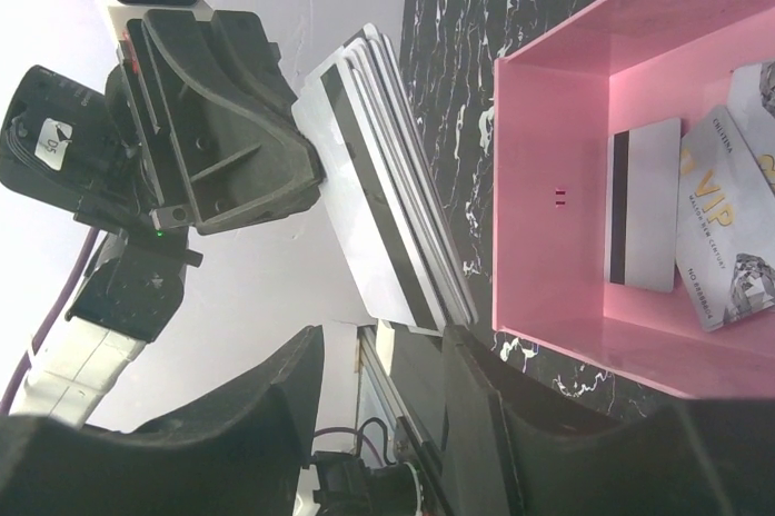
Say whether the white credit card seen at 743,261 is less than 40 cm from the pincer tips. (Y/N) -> Y
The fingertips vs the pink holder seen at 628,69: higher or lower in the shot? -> lower
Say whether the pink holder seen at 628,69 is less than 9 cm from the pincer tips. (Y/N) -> N
